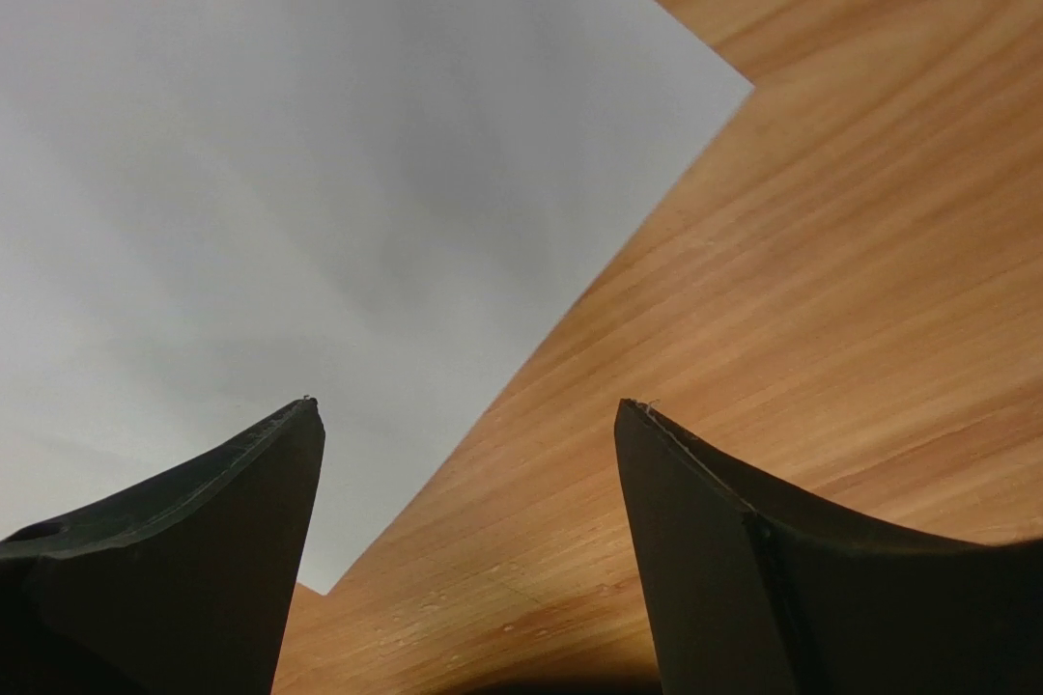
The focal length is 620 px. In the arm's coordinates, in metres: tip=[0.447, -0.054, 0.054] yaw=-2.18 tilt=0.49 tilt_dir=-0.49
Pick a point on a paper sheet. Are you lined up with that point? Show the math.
Paper sheet: at (229, 206)
Where the gripper would land: (473, 358)
Error right in the image ~ -0.065 m
Error up in the image ~ 0.045 m
Image right, in the arm's axes = (cos(yaw), sin(yaw)) = (cos(-2.18), sin(-2.18)) = (-0.572, -0.820)
Image up, in the arm's axes = (-sin(yaw), cos(yaw)) = (0.820, -0.572)
Move = error right * image right + error up * image up = -0.065 * (-0.572, -0.820) + 0.045 * (0.820, -0.572) = (0.074, 0.028) m
Goal = tip + move = (0.447, -0.054) + (0.074, 0.028) = (0.521, -0.026) m
Distance to move = sqrt(0.074**2 + 0.028**2) = 0.079 m
Lined up (within 0.02 m)? 0.079 >= 0.02, so no
